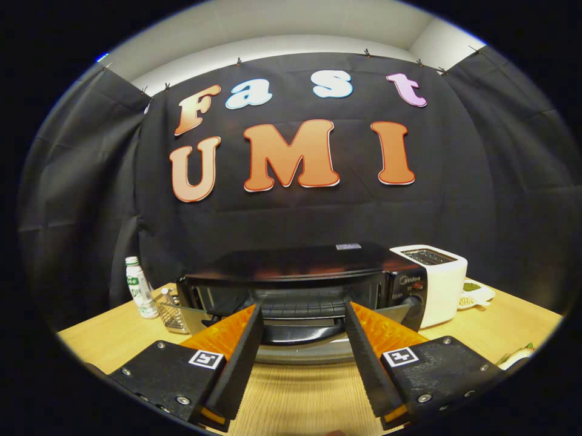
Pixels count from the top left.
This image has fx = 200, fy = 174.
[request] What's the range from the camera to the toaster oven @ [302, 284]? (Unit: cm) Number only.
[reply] 19.2
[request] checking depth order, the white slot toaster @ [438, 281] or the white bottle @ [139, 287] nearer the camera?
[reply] white slot toaster
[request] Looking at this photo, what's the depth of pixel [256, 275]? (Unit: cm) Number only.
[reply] 21.2
